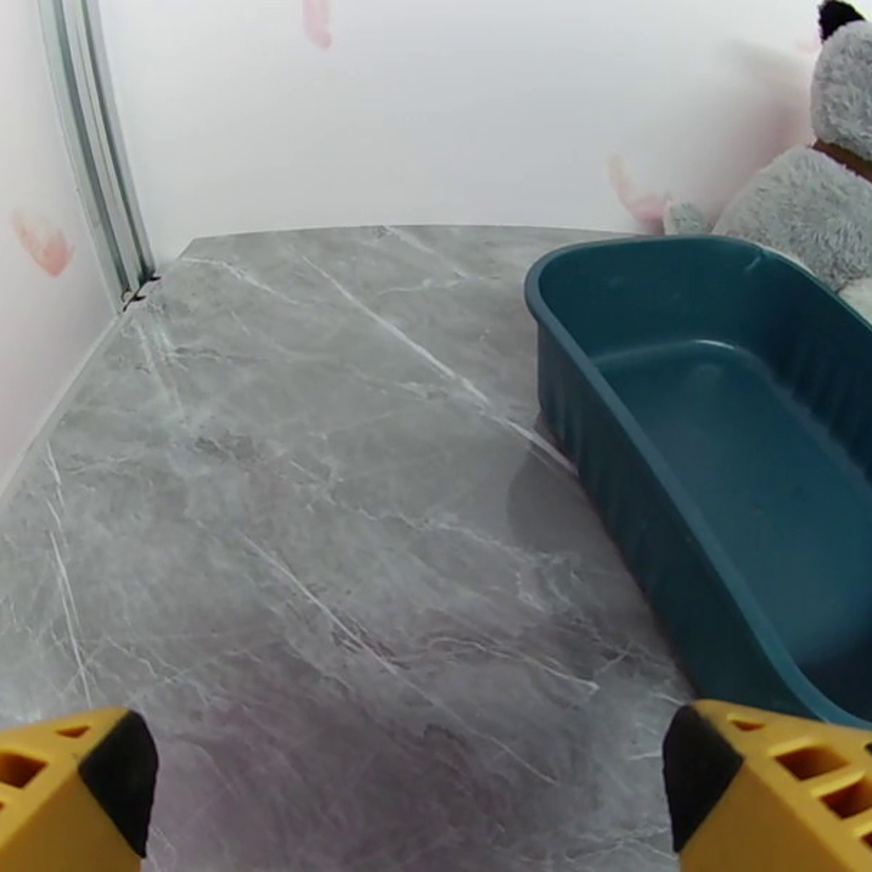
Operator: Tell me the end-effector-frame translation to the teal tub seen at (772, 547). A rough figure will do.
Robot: Shift 0.14m to the right, 0.05m down and 0.11m forward.
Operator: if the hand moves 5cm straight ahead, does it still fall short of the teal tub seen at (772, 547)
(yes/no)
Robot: yes
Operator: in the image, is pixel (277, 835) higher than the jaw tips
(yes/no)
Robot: No.
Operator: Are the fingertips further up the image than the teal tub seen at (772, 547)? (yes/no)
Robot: No.
